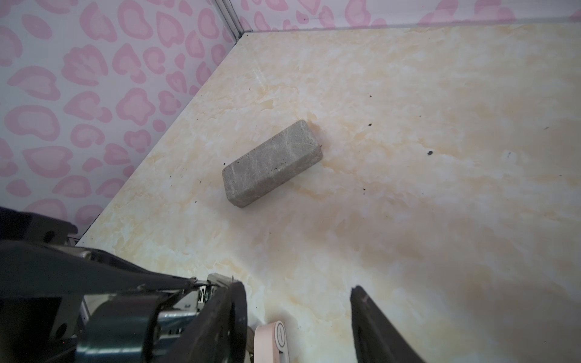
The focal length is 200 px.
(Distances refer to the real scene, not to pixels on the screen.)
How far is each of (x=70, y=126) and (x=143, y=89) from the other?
6.92 inches

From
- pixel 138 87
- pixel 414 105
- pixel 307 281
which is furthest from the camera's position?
pixel 138 87

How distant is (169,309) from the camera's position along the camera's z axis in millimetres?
95

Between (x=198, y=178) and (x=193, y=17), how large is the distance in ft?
1.55

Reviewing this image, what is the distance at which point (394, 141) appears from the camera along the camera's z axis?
288mm

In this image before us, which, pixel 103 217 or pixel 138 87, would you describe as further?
pixel 138 87

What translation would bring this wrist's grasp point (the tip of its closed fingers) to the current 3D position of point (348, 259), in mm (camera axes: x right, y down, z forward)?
(73, 37, 150)

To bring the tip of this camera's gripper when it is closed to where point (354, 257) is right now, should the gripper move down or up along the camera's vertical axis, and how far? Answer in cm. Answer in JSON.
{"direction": "down", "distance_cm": 3.5}

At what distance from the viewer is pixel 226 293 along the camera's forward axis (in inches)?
3.49

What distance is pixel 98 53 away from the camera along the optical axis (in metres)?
0.46

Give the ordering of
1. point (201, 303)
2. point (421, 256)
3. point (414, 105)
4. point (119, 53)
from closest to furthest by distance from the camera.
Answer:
point (201, 303) < point (421, 256) < point (414, 105) < point (119, 53)

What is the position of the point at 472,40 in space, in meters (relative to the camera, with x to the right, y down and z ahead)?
(0.283, -0.203, 0.313)

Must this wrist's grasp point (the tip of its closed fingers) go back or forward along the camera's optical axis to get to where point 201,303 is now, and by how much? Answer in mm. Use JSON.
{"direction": "forward", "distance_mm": 26}

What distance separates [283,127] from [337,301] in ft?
0.91

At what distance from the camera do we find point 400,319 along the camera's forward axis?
0.668 ft

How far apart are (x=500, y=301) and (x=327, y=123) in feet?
0.93

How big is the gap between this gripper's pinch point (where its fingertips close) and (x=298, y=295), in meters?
0.17

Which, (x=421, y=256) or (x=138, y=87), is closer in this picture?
(x=421, y=256)

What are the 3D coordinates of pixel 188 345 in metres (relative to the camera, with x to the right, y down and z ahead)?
(-0.031, 0.047, 0.062)

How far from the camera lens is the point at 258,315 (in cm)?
25.5

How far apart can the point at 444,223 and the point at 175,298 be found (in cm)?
26.1

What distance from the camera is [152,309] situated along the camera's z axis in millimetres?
90

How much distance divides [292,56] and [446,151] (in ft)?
1.22

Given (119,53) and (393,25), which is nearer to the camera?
(393,25)

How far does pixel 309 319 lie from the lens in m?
0.23

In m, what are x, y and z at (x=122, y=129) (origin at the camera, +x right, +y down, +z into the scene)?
(-0.442, -0.130, 0.539)

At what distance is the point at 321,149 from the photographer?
1.006ft
